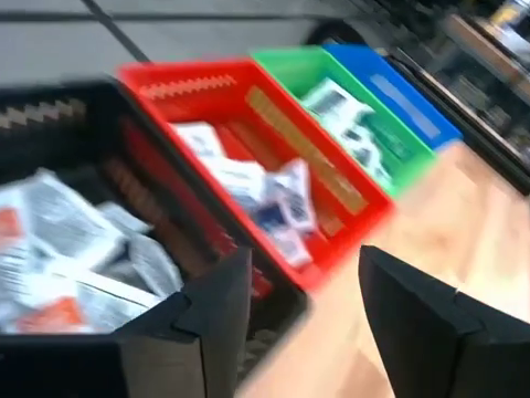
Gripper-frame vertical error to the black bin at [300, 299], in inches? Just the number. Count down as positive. 1.5
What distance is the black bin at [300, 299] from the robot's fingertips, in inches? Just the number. 2.0
